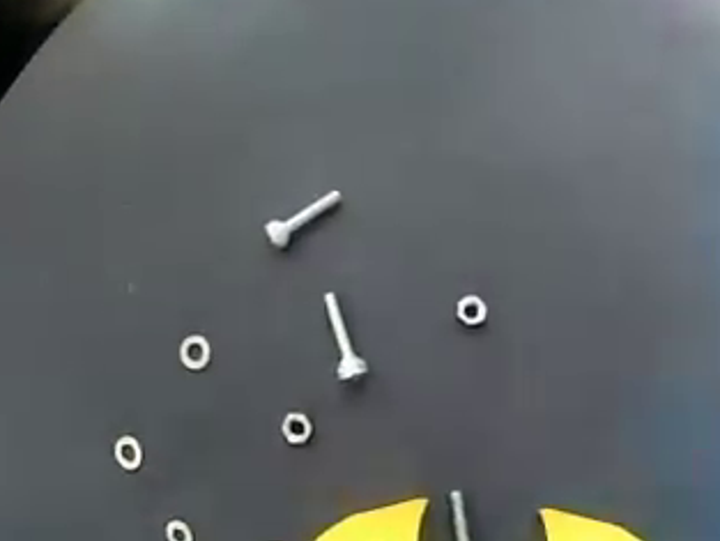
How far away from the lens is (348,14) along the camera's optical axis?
0.17 m

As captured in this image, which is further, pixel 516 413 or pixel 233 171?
pixel 233 171

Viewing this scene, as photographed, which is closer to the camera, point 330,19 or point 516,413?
point 516,413

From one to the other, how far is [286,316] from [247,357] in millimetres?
17

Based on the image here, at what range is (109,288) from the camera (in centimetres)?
14.7

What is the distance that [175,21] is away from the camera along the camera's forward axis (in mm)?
179

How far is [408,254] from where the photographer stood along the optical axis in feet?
0.47

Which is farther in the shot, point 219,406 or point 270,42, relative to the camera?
point 270,42

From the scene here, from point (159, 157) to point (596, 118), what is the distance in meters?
0.16

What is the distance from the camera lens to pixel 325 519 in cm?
12.4

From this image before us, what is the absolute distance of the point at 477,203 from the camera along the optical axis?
0.15 m

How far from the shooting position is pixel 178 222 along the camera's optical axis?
152 mm

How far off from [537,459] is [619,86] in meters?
0.14

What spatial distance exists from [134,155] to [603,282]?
167 mm

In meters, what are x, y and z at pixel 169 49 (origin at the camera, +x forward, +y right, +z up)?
(0.174, -0.083, 0.087)

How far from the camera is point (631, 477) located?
120 mm

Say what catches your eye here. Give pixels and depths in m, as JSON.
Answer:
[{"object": "screw", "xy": [463, 535], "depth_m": 0.117}, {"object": "dark table", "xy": [495, 35], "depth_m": 0.167}]

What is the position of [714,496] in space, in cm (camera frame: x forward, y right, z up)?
(11.5, 11.0, -7.6)
